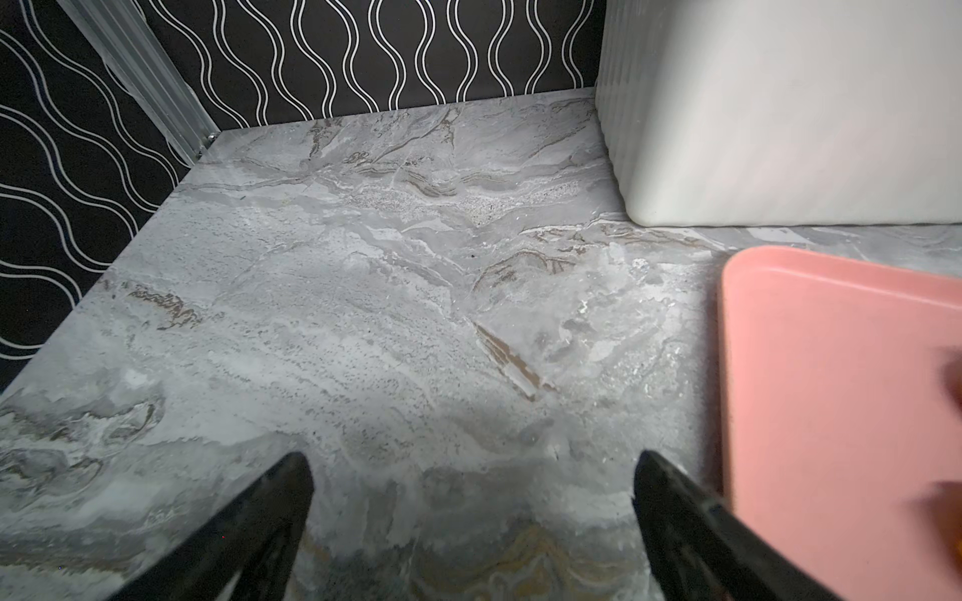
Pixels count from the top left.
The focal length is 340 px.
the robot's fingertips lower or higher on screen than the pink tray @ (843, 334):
lower
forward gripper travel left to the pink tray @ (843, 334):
0.073 meters
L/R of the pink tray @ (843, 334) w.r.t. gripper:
right
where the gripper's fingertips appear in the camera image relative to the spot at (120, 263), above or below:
below
